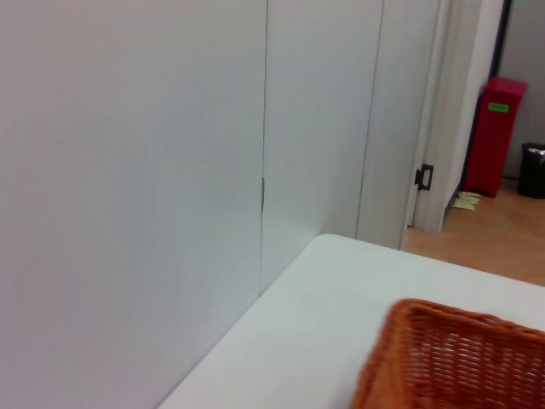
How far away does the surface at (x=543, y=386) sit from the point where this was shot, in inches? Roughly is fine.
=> 20
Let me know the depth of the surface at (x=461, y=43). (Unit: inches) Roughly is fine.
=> 91
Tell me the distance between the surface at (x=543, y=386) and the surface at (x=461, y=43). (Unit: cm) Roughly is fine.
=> 210
